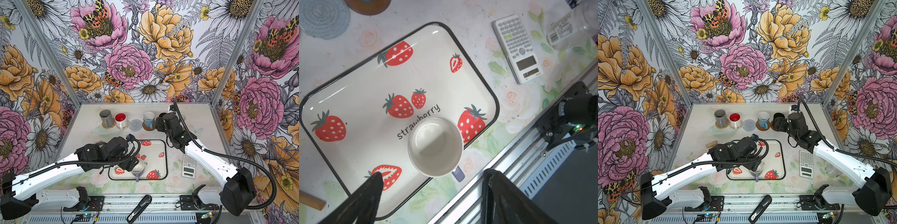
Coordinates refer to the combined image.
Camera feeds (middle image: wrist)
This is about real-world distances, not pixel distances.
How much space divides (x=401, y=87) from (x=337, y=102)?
5.07 inches

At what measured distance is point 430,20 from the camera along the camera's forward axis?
0.306 m

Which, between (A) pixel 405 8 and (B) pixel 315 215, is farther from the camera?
(A) pixel 405 8

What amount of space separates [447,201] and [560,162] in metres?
0.305

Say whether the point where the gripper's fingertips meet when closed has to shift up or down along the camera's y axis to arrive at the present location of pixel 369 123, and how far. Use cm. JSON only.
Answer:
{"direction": "up", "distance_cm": 2.6}

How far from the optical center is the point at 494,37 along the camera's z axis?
1.129 feet

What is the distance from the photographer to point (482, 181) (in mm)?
302

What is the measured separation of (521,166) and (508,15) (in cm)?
38.1

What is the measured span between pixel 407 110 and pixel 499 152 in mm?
238

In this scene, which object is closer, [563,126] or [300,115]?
[300,115]

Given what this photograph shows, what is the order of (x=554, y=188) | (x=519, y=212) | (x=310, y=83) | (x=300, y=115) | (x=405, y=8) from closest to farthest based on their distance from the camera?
(x=519, y=212) < (x=300, y=115) < (x=310, y=83) < (x=405, y=8) < (x=554, y=188)

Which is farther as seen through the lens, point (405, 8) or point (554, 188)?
point (554, 188)

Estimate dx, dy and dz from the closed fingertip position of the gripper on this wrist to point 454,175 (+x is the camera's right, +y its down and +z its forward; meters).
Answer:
(0.021, 0.083, 0.190)

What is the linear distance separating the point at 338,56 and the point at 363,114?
13.0cm

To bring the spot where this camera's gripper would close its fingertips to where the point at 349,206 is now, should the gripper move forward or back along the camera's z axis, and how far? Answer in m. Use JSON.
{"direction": "back", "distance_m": 0.034}

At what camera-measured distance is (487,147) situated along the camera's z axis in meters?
0.311

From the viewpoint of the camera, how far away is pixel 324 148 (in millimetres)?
219

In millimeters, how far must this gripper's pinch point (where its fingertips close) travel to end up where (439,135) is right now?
181

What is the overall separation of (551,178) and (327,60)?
1.906 ft

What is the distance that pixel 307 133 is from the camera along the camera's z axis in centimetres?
21.0

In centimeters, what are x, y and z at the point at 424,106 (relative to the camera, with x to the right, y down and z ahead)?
(-5.7, -1.2, 28.0)

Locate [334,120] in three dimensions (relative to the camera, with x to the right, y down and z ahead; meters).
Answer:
(-0.228, 0.015, 0.234)

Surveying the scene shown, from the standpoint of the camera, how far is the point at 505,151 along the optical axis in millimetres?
323

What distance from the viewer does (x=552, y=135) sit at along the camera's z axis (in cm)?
34.0

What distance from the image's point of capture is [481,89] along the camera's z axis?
314mm

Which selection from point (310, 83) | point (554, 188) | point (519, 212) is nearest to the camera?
point (519, 212)

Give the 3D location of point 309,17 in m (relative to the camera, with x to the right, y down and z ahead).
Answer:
(-0.293, -0.187, 0.235)
